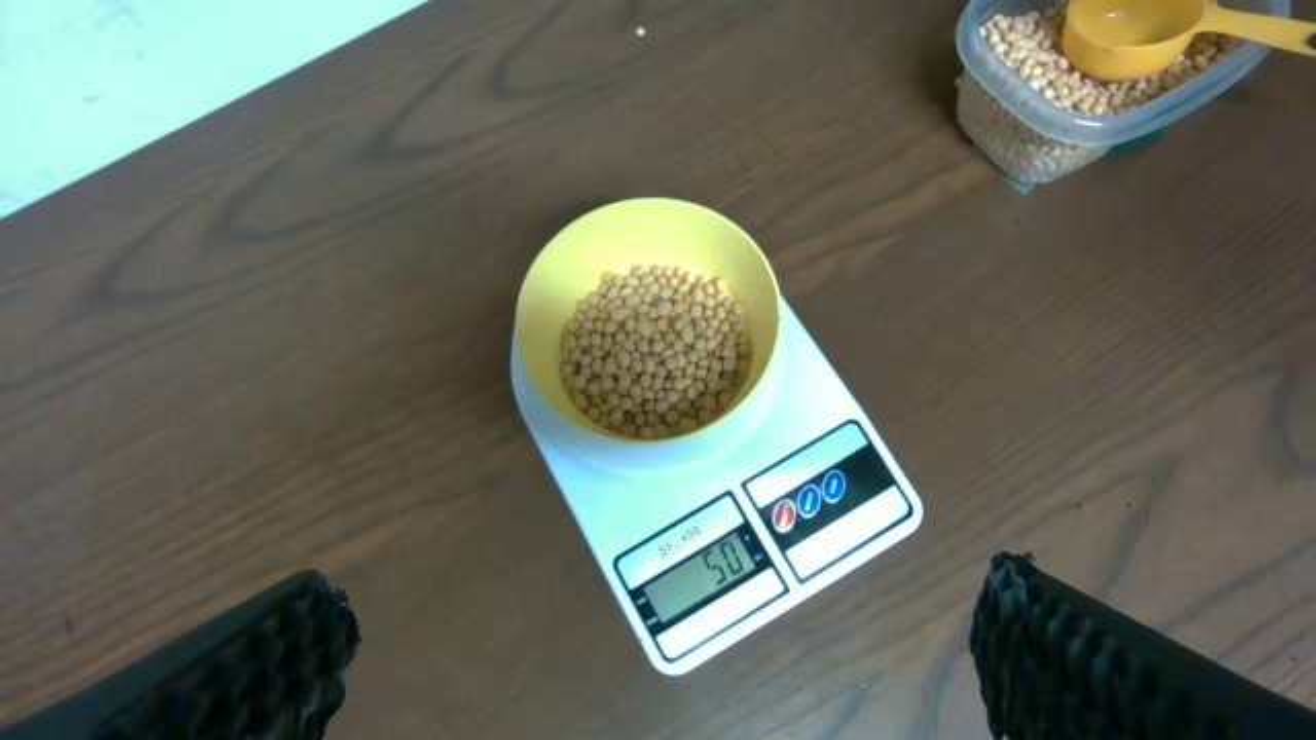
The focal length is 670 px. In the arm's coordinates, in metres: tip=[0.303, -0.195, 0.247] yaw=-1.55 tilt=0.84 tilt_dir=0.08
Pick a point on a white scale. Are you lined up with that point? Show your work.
White scale: at (728, 525)
Where the gripper would land if it went straight down: (690, 631)
Error right in the picture ≈ 0.018 m
Error up in the picture ≈ 0.049 m
Picture right, in the arm's axes = (cos(yaw), sin(yaw)) = (cos(-1.55), sin(-1.55)) = (0.021, -1.000)
Picture up, in the arm's axes = (-sin(yaw), cos(yaw)) = (1.000, 0.021)
Move = error right * picture right + error up * picture up = 0.018 * (0.021, -1.000) + 0.049 * (1.000, 0.021) = (0.049, -0.017) m
New position = tip + move = (0.303, -0.195) + (0.049, -0.017) = (0.352, -0.212) m
Distance to move = sqrt(0.049^2 + (-0.017)^2) = 0.052 m
Lined up (within 0.02 m)? 0.052 >= 0.02, so no
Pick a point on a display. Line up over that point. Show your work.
Display: at (720, 566)
Where the gripper would land if it went straight down: (690, 631)
Error right in the picture ≈ 0.015 m
Error up in the picture ≈ 0.030 m
Picture right, in the arm's axes = (cos(yaw), sin(yaw)) = (cos(-1.55), sin(-1.55)) = (0.021, -1.000)
Picture up, in the arm's axes = (-sin(yaw), cos(yaw)) = (1.000, 0.021)
Move = error right * picture right + error up * picture up = 0.015 * (0.021, -1.000) + 0.030 * (1.000, 0.021) = (0.030, -0.014) m
New position = tip + move = (0.303, -0.195) + (0.030, -0.014) = (0.333, -0.209) m
Distance to move = sqrt(0.030^2 + (-0.014)^2) = 0.033 m
Lined up before moving (within 0.02 m)? 0.033 >= 0.02, so no
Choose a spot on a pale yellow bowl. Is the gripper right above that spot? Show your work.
Pale yellow bowl: at (646, 233)
Where the gripper would land if it went straight down: (690, 631)
Error right in the picture ≈ -0.021 m
Error up in the picture ≈ 0.184 m
Picture right, in the arm's axes = (cos(yaw), sin(yaw)) = (cos(-1.55), sin(-1.55)) = (0.021, -1.000)
Picture up, in the arm's axes = (-sin(yaw), cos(yaw)) = (1.000, 0.021)
Move = error right * picture right + error up * picture up = -0.021 * (0.021, -1.000) + 0.184 * (1.000, 0.021) = (0.184, 0.025) m
New position = tip + move = (0.303, -0.195) + (0.184, 0.025) = (0.487, -0.170) m
Distance to move = sqrt(0.184^2 + 0.025^2) = 0.186 m
Lined up (within 0.02 m)? 0.186 >= 0.02, so no
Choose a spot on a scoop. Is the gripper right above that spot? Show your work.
Scoop: at (1125, 38)
Where the gripper would land if it went straight down: (690, 631)
Error right in the picture ≈ 0.238 m
Error up in the picture ≈ 0.302 m
Picture right, in the arm's axes = (cos(yaw), sin(yaw)) = (cos(-1.55), sin(-1.55)) = (0.021, -1.000)
Picture up, in the arm's axes = (-sin(yaw), cos(yaw)) = (1.000, 0.021)
Move = error right * picture right + error up * picture up = 0.238 * (0.021, -1.000) + 0.302 * (1.000, 0.021) = (0.307, -0.232) m
New position = tip + move = (0.303, -0.195) + (0.307, -0.232) = (0.610, -0.427) m
Distance to move = sqrt(0.307^2 + (-0.232)^2) = 0.385 m
Lined up (within 0.02 m)? 0.385 >= 0.02, so no
